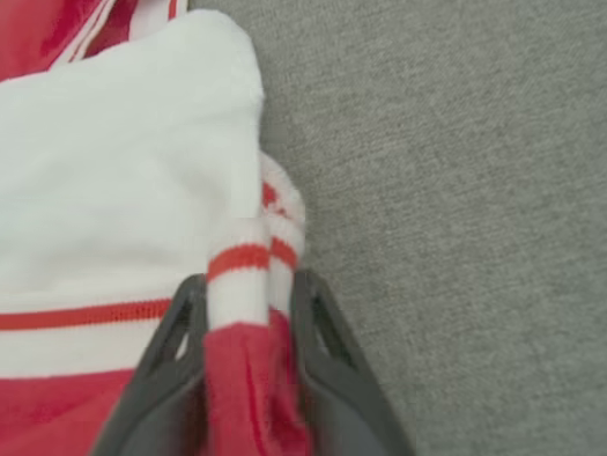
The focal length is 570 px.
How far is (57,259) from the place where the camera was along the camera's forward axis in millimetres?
127

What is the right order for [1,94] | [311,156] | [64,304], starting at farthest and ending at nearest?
[1,94]
[311,156]
[64,304]

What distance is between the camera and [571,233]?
119 mm

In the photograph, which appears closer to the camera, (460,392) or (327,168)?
(460,392)

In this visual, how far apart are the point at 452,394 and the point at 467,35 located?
0.093 meters

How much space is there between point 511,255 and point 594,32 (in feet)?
0.206

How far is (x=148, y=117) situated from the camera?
0.147 meters

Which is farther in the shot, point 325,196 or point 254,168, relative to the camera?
point 325,196

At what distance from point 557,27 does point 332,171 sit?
65 millimetres

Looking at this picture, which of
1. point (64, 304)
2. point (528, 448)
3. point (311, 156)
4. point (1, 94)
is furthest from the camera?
point (1, 94)

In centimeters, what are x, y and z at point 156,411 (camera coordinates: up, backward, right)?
(-2.4, -7.1, -1.9)

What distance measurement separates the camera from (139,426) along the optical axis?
0.068 metres

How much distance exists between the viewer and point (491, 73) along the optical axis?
14.5 cm

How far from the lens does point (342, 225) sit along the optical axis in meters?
0.132

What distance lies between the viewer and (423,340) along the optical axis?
0.114 m

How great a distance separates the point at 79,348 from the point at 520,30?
0.130m

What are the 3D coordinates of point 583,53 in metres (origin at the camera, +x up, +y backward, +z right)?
(0.040, -0.141, 0.064)

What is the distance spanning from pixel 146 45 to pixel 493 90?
0.311 feet

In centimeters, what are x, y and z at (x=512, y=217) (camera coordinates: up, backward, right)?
(0.2, -12.4, 4.3)

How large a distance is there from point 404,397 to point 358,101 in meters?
0.076

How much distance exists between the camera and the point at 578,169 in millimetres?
126

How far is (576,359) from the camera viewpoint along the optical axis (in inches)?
4.20
